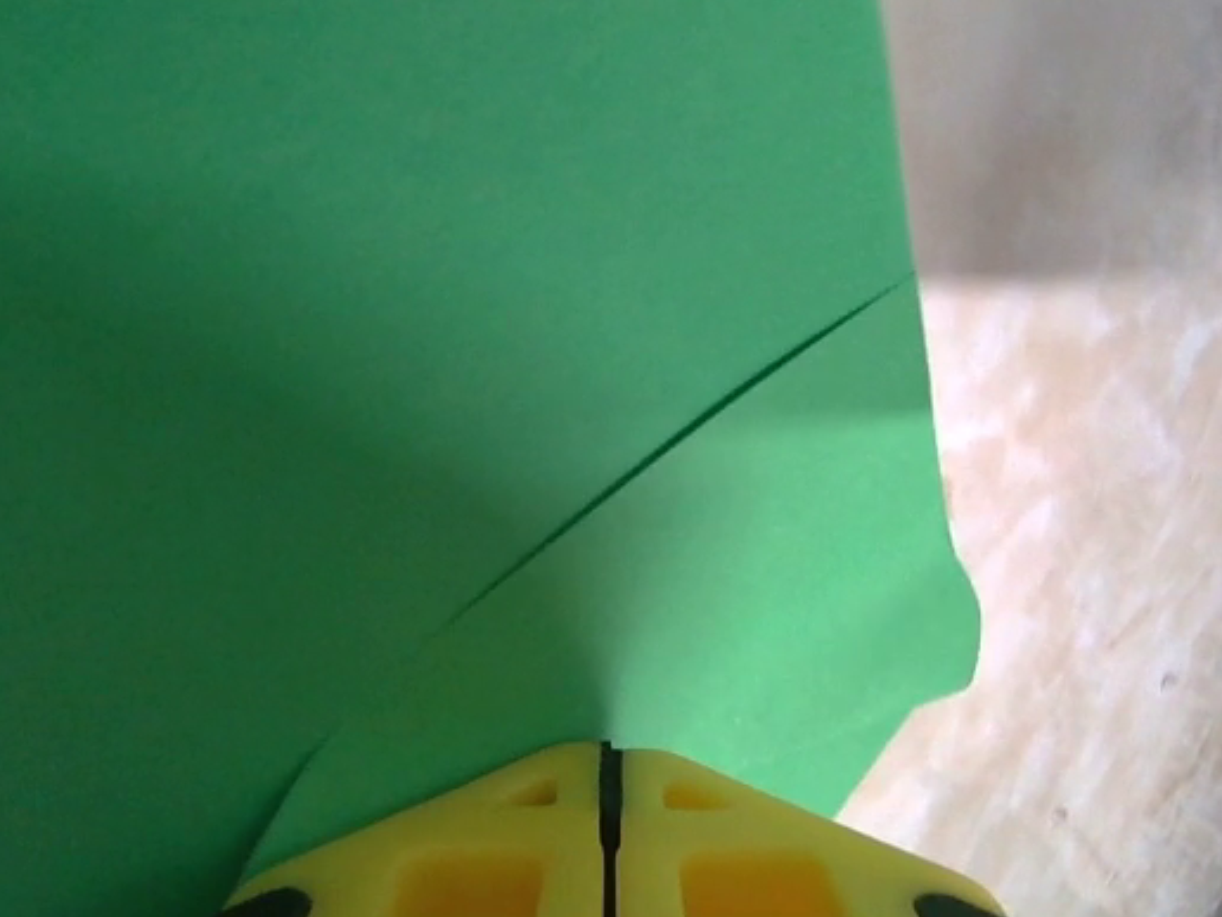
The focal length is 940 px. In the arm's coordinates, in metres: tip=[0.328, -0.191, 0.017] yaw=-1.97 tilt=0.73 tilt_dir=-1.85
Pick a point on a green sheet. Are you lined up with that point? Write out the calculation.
Green sheet: at (323, 223)
Where the gripper would land if lowered vertically: (592, 779)
Offset right in the image ~ -0.023 m
Offset up in the image ~ 0.058 m
Image right, in the arm's axes = (cos(yaw), sin(yaw)) = (cos(-1.97), sin(-1.97)) = (-0.389, -0.921)
Image up, in the arm's axes = (-sin(yaw), cos(yaw)) = (0.921, -0.389)
Move = offset right * image right + offset up * image up = -0.023 * (-0.389, -0.921) + 0.058 * (0.921, -0.389) = (0.062, -0.001) m
New position = tip + move = (0.328, -0.191) + (0.062, -0.001) = (0.390, -0.192) m
Distance to move = sqrt(0.062**2 + (-0.001)**2) = 0.062 m
Lined up (within 0.02 m)? 0.062 >= 0.02, so no
